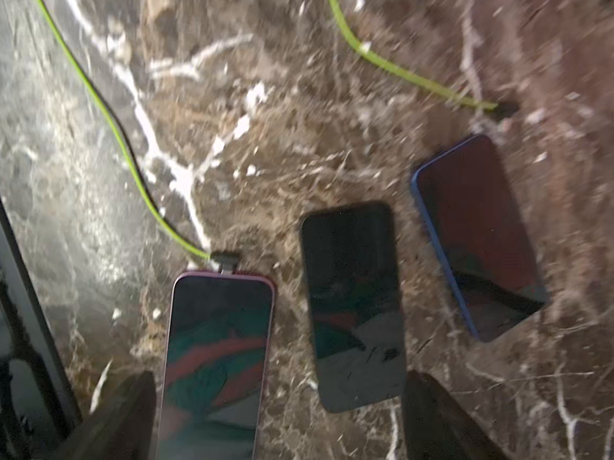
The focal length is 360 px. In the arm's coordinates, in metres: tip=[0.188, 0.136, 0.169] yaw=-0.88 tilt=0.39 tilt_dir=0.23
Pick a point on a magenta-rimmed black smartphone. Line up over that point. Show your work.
Magenta-rimmed black smartphone: at (220, 312)
Spot straight below the gripper: (235, 238)
Gap right in the picture ≈ -0.011 m
Gap up in the picture ≈ -0.047 m
Picture right, in the arm's axes = (cos(yaw), sin(yaw)) = (cos(-0.88), sin(-0.88)) = (0.637, -0.771)
Picture up, in the arm's axes = (-sin(yaw), cos(yaw)) = (0.771, 0.637)
Move = gap right × picture right + gap up × picture up = -0.011 × (0.637, -0.771) + (-0.047) × (0.771, 0.637) = (-0.043, -0.021) m
Goal = tip + move = (0.188, 0.136) + (-0.043, -0.021) = (0.145, 0.115) m
Length of the move = √((-0.043)² + (-0.021)²) = 0.048 m
Already lined up (within 0.02 m)? 0.048 ≥ 0.02, so no
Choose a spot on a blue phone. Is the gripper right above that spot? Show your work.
Blue phone: at (458, 185)
Spot straight below the gripper: (235, 238)
Gap right in the picture ≈ 0.165 m
Gap up in the picture ≈ 0.033 m
Picture right, in the arm's axes = (cos(yaw), sin(yaw)) = (cos(-0.88), sin(-0.88)) = (0.637, -0.771)
Picture up, in the arm's axes = (-sin(yaw), cos(yaw)) = (0.771, 0.637)
Move = gap right × picture right + gap up × picture up = 0.165 × (0.637, -0.771) + 0.033 × (0.771, 0.637) = (0.131, -0.106) m
Goal = tip + move = (0.188, 0.136) + (0.131, -0.106) = (0.319, 0.030) m
Length of the move = √(0.131² + (-0.106)²) = 0.169 m
Lined up (within 0.02 m)? 0.169 ≥ 0.02, so no
